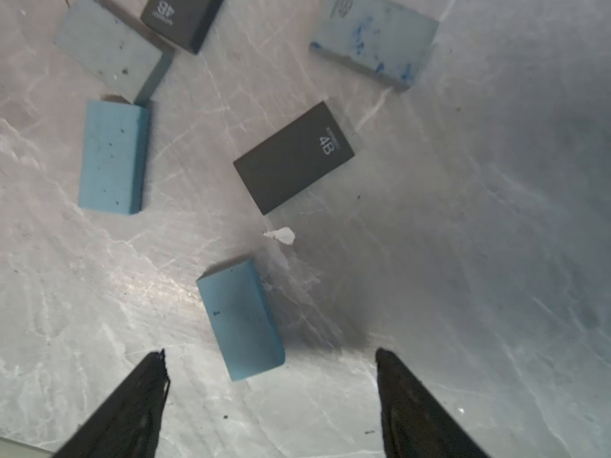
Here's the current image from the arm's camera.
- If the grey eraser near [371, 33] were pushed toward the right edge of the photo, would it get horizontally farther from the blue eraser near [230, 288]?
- yes
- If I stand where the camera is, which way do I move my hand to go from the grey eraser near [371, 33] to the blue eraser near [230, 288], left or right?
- left
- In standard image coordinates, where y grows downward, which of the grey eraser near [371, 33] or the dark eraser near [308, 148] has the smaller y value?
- the grey eraser
